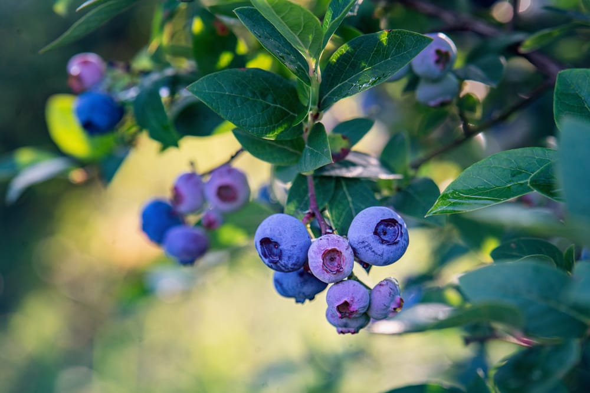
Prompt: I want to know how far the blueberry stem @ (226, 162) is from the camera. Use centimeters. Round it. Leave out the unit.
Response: 27

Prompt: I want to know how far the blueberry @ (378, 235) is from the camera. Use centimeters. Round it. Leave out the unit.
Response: 20

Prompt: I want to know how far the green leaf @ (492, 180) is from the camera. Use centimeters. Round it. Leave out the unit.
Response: 19

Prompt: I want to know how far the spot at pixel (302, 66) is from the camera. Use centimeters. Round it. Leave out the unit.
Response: 21

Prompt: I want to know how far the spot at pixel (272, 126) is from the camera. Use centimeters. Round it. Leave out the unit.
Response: 22

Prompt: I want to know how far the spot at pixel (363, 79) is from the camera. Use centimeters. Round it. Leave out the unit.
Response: 21

